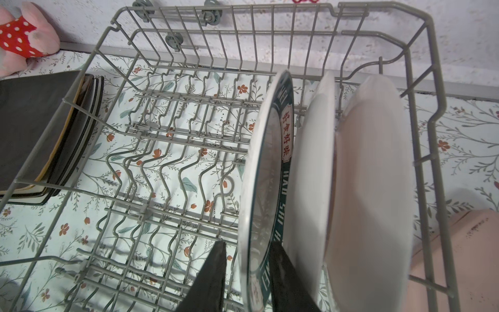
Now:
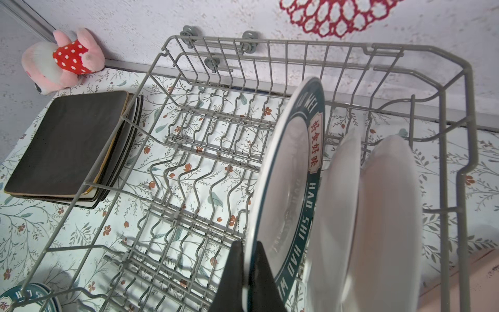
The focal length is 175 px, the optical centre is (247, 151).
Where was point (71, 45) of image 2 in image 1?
[14, 22]
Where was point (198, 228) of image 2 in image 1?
[170, 219]
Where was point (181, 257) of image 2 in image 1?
[152, 251]
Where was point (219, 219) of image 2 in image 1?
[193, 206]
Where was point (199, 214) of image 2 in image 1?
[171, 202]
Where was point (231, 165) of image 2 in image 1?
[204, 148]
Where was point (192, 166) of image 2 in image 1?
[161, 152]
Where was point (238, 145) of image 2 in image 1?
[211, 126]
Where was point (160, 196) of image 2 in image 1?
[125, 189]
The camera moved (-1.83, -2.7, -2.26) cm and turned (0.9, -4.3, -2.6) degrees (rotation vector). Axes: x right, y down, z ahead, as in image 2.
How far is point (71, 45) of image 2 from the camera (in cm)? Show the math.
In image 1: (14, 22)
Lens distortion: small, but non-square pixels can throw off triangulation
Estimated depth ~ 44.1 cm
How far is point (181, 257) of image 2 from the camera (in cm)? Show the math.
In image 1: (152, 251)
Lens distortion: small, but non-square pixels can throw off triangulation
Estimated depth ~ 27.0 cm
